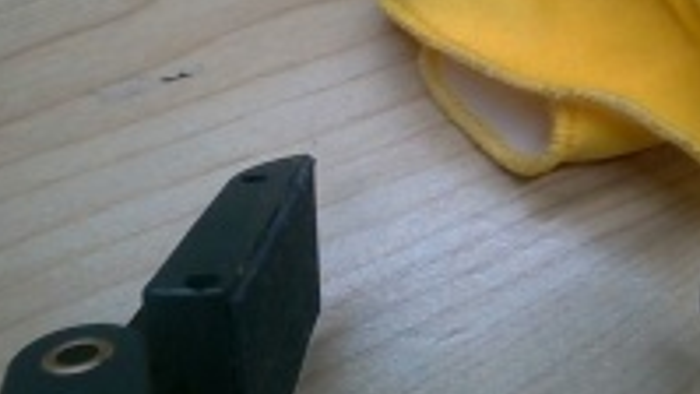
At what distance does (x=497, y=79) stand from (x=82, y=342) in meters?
0.070

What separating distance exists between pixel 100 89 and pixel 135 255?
35 mm

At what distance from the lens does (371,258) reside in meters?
0.118

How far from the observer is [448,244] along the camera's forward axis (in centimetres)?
11.8

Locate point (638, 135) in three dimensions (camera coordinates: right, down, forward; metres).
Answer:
(0.045, -0.009, 0.113)

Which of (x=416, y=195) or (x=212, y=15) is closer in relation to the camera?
(x=416, y=195)

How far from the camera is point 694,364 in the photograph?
0.105 metres

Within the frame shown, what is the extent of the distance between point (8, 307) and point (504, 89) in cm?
8.2

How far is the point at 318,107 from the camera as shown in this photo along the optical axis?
5.27 inches

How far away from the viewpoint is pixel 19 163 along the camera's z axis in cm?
13.3

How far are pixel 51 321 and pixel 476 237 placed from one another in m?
0.064

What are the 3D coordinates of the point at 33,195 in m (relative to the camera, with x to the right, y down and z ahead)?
(-0.050, 0.000, 0.130)

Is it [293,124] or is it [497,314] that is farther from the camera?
[293,124]

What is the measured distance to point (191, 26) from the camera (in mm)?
146

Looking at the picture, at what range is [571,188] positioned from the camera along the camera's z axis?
0.121 m

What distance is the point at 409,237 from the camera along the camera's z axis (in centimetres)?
12.0

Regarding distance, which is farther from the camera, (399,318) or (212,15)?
(212,15)

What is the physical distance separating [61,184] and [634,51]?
9.5cm

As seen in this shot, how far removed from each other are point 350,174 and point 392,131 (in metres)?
0.011

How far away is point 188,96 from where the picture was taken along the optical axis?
13.7cm

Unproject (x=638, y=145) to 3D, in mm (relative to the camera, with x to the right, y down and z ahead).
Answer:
(45, -8, 115)
